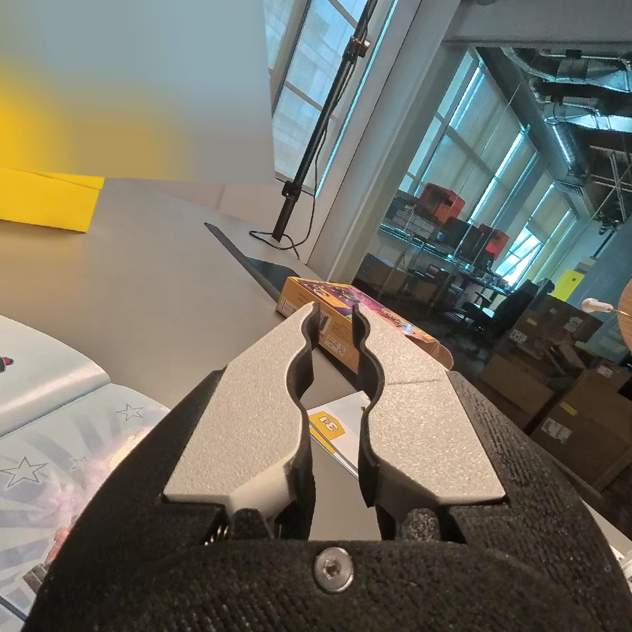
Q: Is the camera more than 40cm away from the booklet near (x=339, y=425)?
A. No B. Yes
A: A
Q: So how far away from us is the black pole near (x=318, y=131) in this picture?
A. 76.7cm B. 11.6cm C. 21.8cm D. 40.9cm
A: A
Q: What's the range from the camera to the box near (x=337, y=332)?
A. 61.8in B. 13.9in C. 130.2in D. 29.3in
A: B
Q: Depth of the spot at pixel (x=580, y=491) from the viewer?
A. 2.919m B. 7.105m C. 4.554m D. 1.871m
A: D
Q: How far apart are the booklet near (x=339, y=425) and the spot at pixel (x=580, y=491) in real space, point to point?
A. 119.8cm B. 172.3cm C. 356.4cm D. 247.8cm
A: D
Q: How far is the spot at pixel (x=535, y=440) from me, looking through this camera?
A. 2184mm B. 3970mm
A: A
